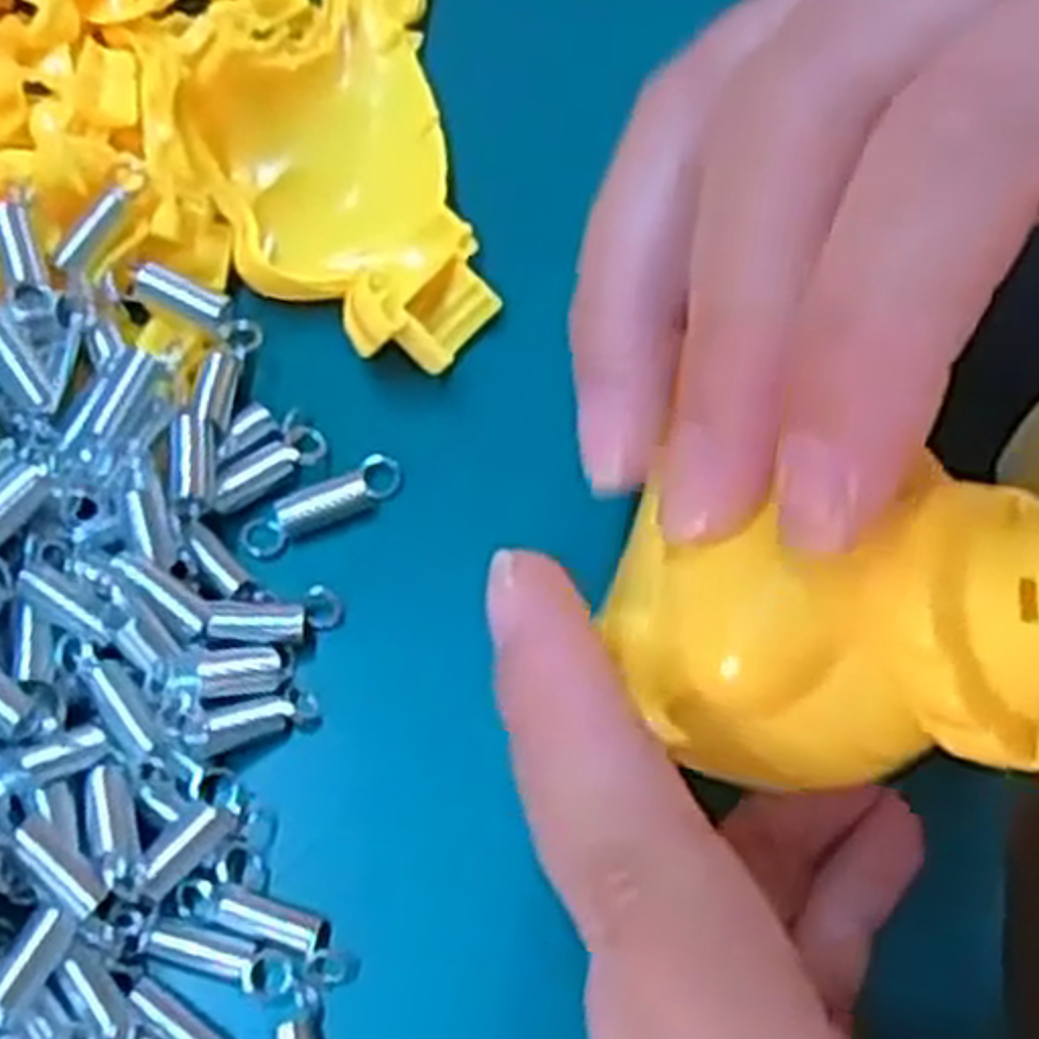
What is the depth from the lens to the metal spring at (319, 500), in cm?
24.4
